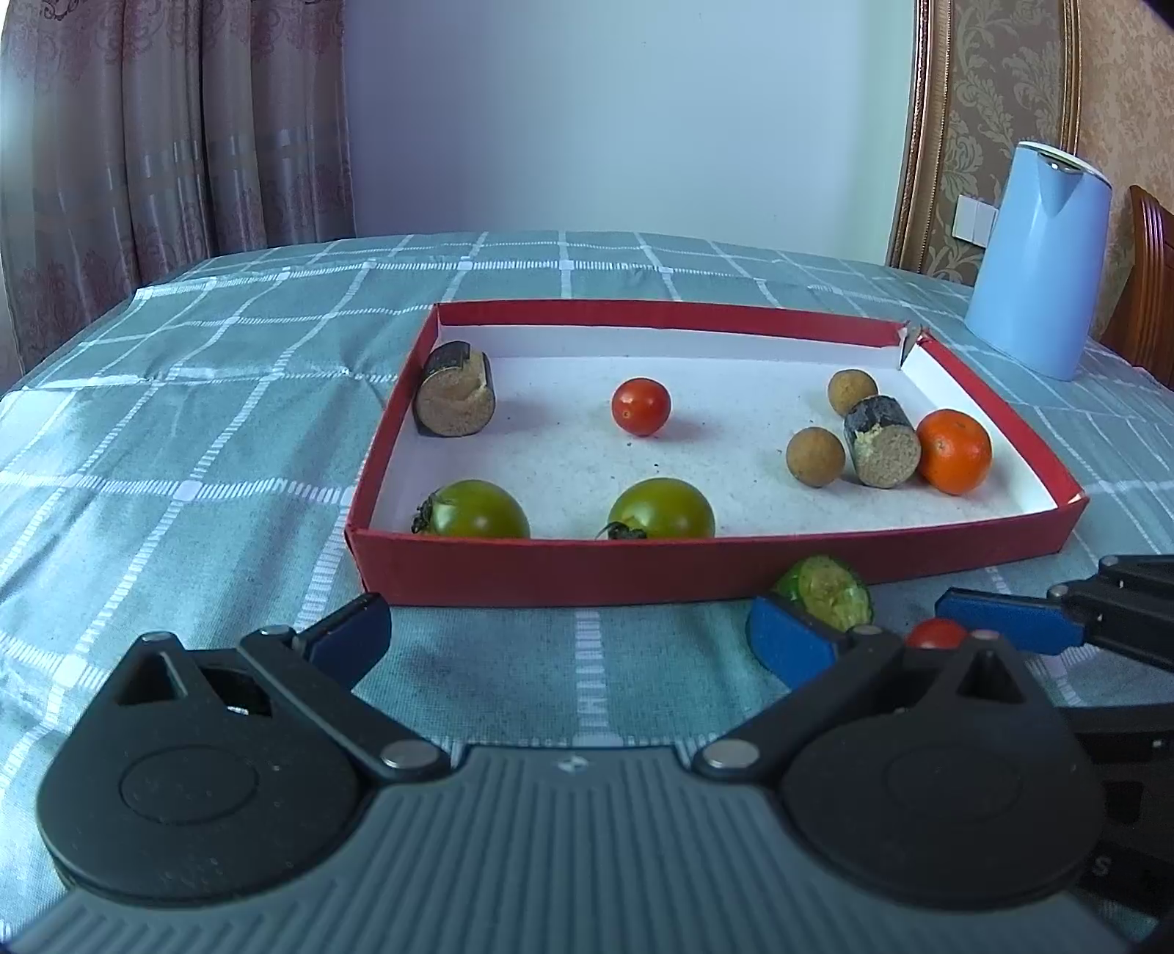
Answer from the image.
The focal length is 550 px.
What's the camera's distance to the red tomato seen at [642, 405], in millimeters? Its depth is about 237 mm.
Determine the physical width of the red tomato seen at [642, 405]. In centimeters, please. Around 2.6 cm across.
